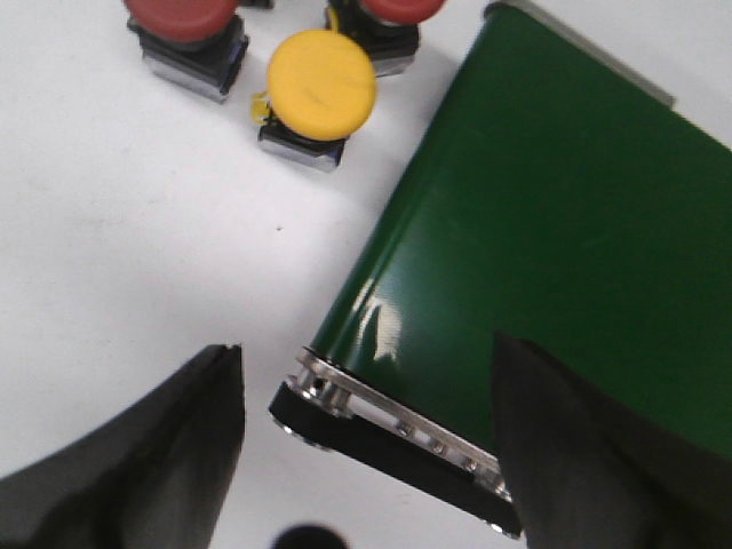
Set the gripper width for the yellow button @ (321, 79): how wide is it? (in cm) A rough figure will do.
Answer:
About 4 centimeters
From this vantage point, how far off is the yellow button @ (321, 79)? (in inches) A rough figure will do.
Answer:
About 8 inches
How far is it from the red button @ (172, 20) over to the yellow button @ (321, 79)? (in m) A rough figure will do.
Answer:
About 0.05 meters
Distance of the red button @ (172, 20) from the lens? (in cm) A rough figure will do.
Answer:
About 18 centimeters
